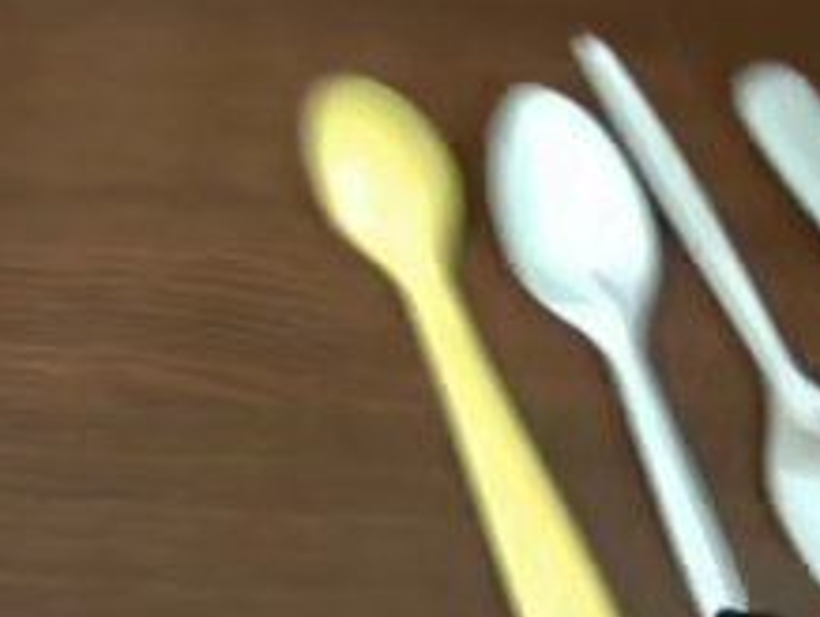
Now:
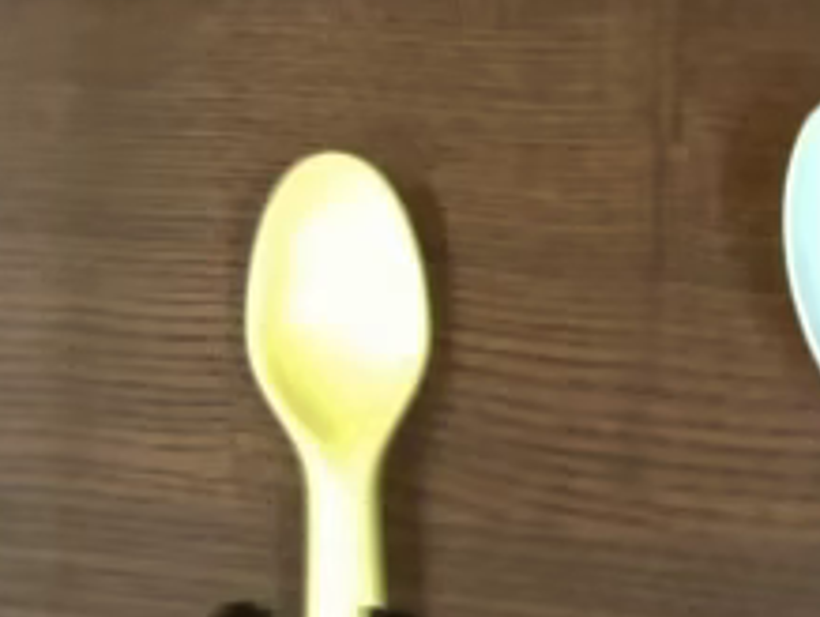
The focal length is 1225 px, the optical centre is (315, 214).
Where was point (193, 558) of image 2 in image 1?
[61, 443]
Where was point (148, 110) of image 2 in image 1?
[20, 98]
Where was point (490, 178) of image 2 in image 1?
[285, 152]
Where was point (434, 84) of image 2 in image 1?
[243, 83]
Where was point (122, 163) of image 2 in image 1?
out of view
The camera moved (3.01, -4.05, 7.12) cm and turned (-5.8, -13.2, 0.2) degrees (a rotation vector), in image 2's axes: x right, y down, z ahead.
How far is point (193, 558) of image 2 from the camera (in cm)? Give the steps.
Same point in image 1: (61, 443)
Lens distortion: small
Corrected for the turn = (61, 443) rotated by (5.8, 13.2, -0.2) degrees = (349, 313)
Parallax in y = 313 - 558 = -245 px
Pixels from centre = 313 - 214 = 99 px
Depth = (focal length * move down - pixels from centre * move ahead) / parallax = (1225 * (-4.05) - 99 * 7.12) / (-245) = (-4961.25 - 704.88) / (-245) = -5666.13 / (-245) = 23.1 cm
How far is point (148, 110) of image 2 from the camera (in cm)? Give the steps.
Same point in image 1: (20, 98)
Lens distortion: small
Corrected for the turn = (20, 98) rotated by (5.8, 13.2, -0.2) degrees = (305, -24)
Parallax in x = 305 - 148 = 157 px
Pixels from centre = 305 - 315 = -10 px
Depth = (focal length * move right - pixels from centre * move ahead) / parallax = (1225 * 3.01 - (-10) * 7.12) / 157 = (3687.25 - (-71.2)) / 157 = 3758.45 / 157 = 23.9 cm
